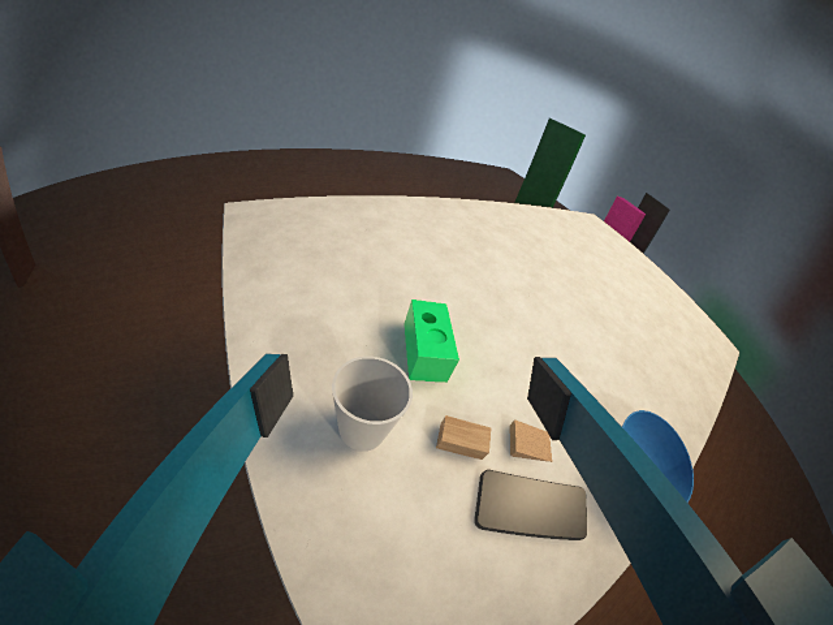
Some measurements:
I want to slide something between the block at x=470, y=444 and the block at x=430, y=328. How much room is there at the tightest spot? ~6.5 centimeters.
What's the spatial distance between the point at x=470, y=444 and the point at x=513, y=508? ~9.5 centimeters.
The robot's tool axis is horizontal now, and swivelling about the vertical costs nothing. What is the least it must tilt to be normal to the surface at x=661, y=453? ~43°.
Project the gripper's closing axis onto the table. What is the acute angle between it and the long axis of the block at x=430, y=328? ~85°.
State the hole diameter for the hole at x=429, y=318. ~2.2 centimeters.
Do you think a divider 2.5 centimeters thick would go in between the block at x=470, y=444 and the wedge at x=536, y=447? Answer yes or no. Yes.
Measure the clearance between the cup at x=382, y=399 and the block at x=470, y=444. ~6.0 centimeters.
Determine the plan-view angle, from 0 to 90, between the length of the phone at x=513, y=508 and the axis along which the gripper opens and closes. ~13°.
